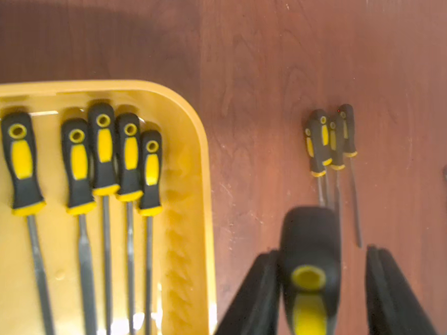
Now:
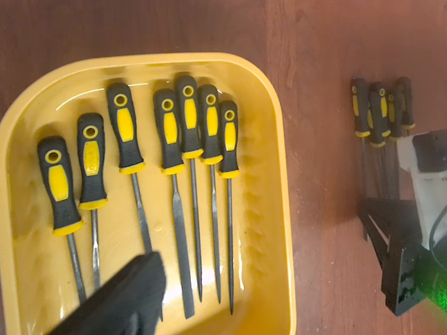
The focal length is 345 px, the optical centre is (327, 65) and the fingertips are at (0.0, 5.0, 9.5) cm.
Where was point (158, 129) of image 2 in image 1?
[65, 163]
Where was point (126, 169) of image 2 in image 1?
[20, 210]
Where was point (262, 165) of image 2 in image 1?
[187, 201]
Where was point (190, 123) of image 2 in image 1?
[104, 156]
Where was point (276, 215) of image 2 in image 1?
[199, 258]
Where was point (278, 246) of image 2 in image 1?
[200, 293]
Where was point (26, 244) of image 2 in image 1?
out of view
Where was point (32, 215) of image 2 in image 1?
out of view
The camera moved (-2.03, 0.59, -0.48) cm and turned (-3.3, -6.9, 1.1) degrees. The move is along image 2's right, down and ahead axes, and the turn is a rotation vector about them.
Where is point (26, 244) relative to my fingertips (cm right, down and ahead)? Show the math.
Same point in image 1: out of view, so can't triangulate
Estimated depth ≈ 20.6 cm
Right of the camera ≈ -18.1 cm
Down from the camera ≈ 10.0 cm
From the fingertips = (right, down, depth) - fingertips = (-18.1, 10.0, 20.6) - (0.0, 5.0, 9.5) = (-18.1, 5.0, 11.1) cm
Would closing now pinch that exact spot? no
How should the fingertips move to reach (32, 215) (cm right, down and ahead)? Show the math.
Same point in image 1: out of view, so can't triangulate
Estimated depth ≈ 21.8 cm
Right of the camera ≈ -18.8 cm
Down from the camera ≈ 8.9 cm
From the fingertips = (right, down, depth) - fingertips = (-18.8, 8.9, 21.8) - (0.0, 5.0, 9.5) = (-18.8, 3.9, 12.3) cm
Would closing now pinch that exact spot? no
